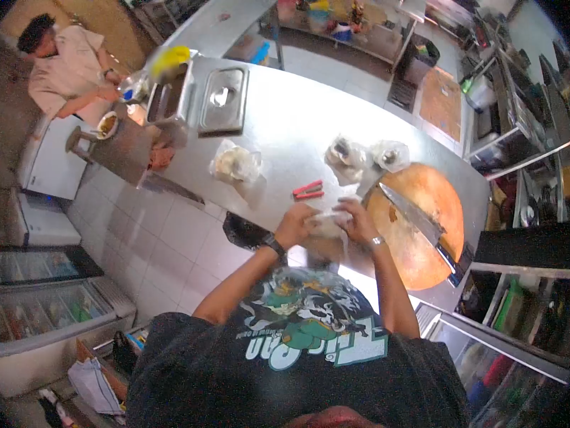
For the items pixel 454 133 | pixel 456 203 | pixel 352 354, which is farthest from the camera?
pixel 454 133

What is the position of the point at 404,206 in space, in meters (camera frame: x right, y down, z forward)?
(0.355, -0.021, 0.580)

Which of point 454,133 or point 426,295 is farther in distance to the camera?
point 454,133

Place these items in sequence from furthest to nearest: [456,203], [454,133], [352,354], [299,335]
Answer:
[454,133] > [456,203] > [299,335] > [352,354]

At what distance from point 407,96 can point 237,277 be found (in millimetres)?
1862

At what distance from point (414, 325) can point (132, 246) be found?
6.310 ft

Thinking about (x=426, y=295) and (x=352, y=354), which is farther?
(x=426, y=295)

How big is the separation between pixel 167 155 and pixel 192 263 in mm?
952

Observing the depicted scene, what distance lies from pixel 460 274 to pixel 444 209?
0.880ft

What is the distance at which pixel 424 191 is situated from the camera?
1.902 feet

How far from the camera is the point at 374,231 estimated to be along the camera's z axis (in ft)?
1.615

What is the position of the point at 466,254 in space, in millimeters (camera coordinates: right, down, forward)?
(672, 147, 593)

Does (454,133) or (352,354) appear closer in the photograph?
(352,354)

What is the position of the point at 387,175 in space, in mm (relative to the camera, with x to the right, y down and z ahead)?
(307, -114, 600)

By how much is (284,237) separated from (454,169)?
66.6cm

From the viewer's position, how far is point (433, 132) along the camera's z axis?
1412 millimetres

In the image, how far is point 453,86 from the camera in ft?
4.696

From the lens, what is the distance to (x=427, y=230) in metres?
0.564

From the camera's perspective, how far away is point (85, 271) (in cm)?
132.7

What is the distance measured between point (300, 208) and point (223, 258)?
1016 millimetres

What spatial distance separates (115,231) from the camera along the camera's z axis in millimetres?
1497

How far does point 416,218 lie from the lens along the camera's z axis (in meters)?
0.573

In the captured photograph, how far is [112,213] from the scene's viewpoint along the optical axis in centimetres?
149.3
